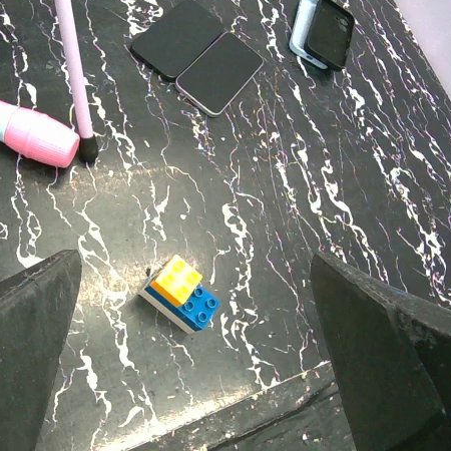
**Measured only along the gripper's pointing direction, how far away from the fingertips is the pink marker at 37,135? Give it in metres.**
0.206 metres ahead.

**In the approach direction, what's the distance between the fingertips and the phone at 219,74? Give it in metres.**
Around 0.401 metres forward.

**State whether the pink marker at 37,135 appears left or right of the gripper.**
Left, I think.

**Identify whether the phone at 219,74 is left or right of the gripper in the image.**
Right, judging by the image.

